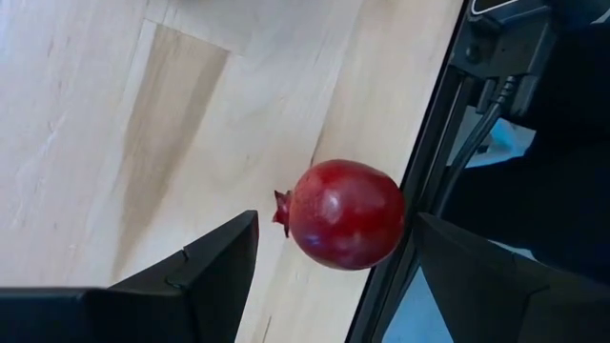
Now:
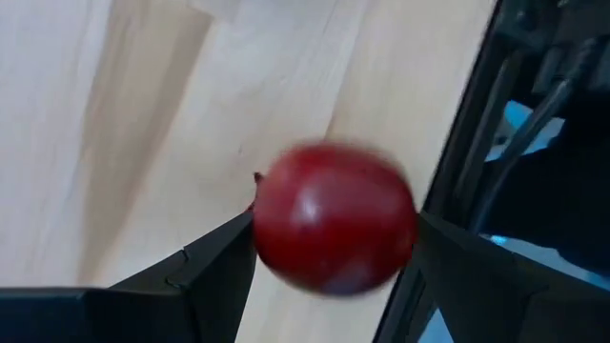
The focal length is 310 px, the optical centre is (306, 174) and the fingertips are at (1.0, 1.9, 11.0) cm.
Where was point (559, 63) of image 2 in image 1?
[493, 91]
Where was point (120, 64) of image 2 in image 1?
[156, 89]
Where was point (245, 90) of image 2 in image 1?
[253, 108]
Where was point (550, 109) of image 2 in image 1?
[487, 124]
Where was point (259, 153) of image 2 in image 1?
[262, 159]
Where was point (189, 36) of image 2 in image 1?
[211, 66]
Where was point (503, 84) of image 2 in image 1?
[459, 102]
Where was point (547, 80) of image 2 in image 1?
[485, 103]
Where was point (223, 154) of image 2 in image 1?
[235, 160]
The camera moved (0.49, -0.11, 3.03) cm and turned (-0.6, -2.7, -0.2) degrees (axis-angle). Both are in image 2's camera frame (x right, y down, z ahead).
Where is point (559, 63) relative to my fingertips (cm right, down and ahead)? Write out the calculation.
Same point in image 1: (493, 91)
Lens distortion: small
Without the rotation = (493, 91) rotated by (0.6, 2.7, 0.2) degrees = (514, 86)
Disparity in x = 514 − 559 = -45 px
Pixels from centre = 514 − 306 = 208 px
Depth = (focal length × move right − pixels from centre × move ahead) ÷ disparity = (310 × 0.49 − 208 × 3.03) ÷ (-45) = (151.9 − 630.24) ÷ (-45) = -478.34 ÷ (-45) = 10.6 cm
Right of the camera ≈ 8.8 cm
Down from the camera ≈ -3.9 cm
From the fingertips = (right, down, depth) − fingertips = (8.8, -3.9, 10.6) − (1.0, 1.9, 11.0) = (7.8, -5.8, -0.4) cm
Would the fingertips close on that exact spot? no
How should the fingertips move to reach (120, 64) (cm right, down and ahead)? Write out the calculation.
Same point in image 1: (156, 89)
Lens distortion: small
Without the rotation = (156, 89) rotated by (0.6, 2.7, 0.2) degrees = (174, 87)
Disparity in x = 174 − 120 = 54 px
Pixels from centre = 174 − 306 = -132 px
Depth = (focal length × move right − pixels from centre × move ahead) ÷ disparity = (310 × 0.49 − (-132) × 3.03) ÷ 54 = (151.9 − (-399.96)) ÷ 54 = 551.86 ÷ 54 = 10.2 cm
Right of the camera = (x − centre x) × depth ÷ focal length = (120 − 306) × 10.2 ÷ 310 = -6.1 cm
Down from the camera = (y − centre y) × depth ÷ focal length = (64 − 174) × 10.2 ÷ 310 = -3.6 cm
From the fingertips = (right, down, depth) − fingertips = (-6.1, -3.6, 10.2) − (1.0, 1.9, 11.0) = (-7.1, -5.5, -0.8) cm
Would the fingertips close on that exact spot? no
